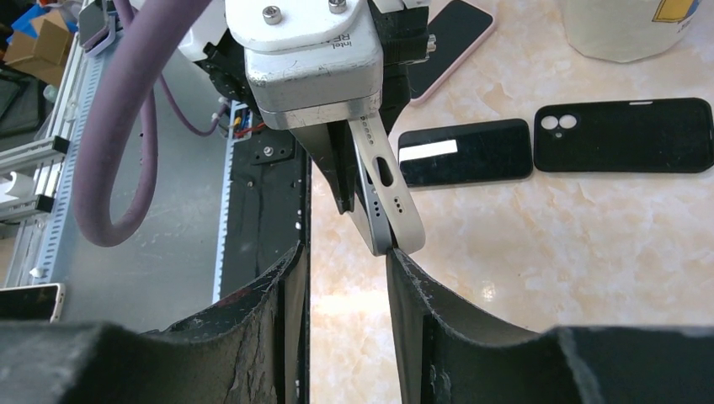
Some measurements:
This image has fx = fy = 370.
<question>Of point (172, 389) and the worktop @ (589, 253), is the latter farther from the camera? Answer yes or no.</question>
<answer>Yes</answer>
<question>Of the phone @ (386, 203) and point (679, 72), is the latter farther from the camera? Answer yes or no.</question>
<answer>Yes</answer>
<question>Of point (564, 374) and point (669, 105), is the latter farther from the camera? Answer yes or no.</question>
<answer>Yes</answer>
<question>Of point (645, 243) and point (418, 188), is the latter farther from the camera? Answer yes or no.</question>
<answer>Yes</answer>
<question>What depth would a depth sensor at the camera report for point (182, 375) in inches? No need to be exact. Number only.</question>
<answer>2</answer>
